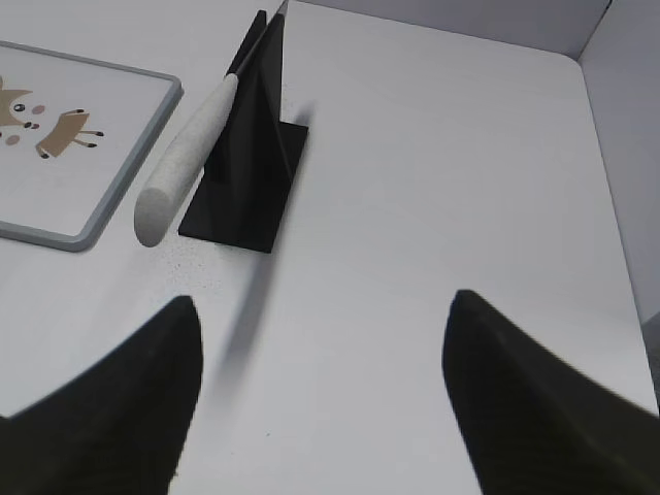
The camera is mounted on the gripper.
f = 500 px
Give the depth of the spot at column 510, row 463 relative to the camera. Roughly is fine. Answer in a sentence. I'd say 0.09 metres.
Give the depth of the spot at column 85, row 479 relative to the camera. Roughly is fine. Answer in a sentence. I'd say 0.06 metres.
Give the depth of the spot at column 154, row 476 relative to the camera. Roughly is fine. Answer in a sentence. I'd say 0.09 metres.
Give the depth of the spot at column 129, row 109 relative to the camera. Roughly is fine. Answer in a sentence. I'd say 0.49 metres.
Give the depth of the spot at column 24, row 311 relative to the camera. Roughly is fine. Answer in a sentence. I'd say 0.36 metres.
Give the depth of the spot at column 473, row 314 relative to the camera. Roughly is fine. Answer in a sentence. I'd say 0.10 metres.
